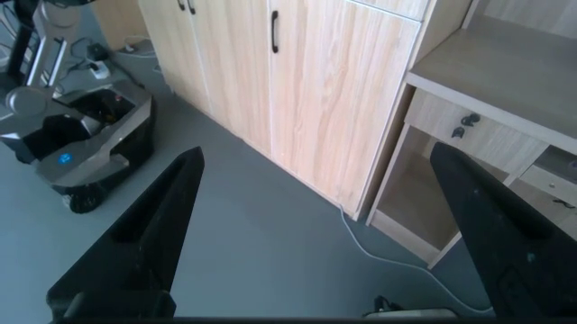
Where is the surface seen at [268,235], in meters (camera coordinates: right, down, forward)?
(-0.066, 0.238, 1.030)

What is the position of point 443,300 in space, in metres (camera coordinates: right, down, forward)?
(0.478, 0.411, 0.913)

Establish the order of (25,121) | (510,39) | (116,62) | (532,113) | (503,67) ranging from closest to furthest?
1. (532,113)
2. (503,67)
3. (510,39)
4. (25,121)
5. (116,62)

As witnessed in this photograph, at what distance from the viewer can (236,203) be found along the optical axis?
3.612 feet

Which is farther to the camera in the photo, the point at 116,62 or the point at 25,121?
the point at 116,62

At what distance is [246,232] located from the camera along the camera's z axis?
1.036 meters

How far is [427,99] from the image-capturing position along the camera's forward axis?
0.647m

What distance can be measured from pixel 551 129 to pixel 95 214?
131.0 centimetres

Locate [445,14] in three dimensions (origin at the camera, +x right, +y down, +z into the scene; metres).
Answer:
(0.335, -0.322, 0.628)

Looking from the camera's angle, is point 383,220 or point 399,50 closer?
point 399,50

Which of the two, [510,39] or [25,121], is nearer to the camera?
[510,39]

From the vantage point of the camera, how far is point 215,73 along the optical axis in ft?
3.605

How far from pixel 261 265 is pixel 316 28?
0.718m

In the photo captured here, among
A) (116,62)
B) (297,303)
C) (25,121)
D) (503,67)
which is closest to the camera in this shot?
(503,67)

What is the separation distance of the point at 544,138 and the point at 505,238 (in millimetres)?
606

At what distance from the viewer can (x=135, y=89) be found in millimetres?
1210

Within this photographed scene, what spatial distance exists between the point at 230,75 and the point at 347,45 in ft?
1.633

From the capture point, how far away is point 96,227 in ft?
3.448

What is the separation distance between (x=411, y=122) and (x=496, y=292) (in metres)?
0.672

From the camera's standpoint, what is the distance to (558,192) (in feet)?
1.918

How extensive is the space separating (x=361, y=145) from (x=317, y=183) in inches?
10.90

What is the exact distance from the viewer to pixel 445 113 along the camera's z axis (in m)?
0.638

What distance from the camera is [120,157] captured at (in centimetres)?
106.7
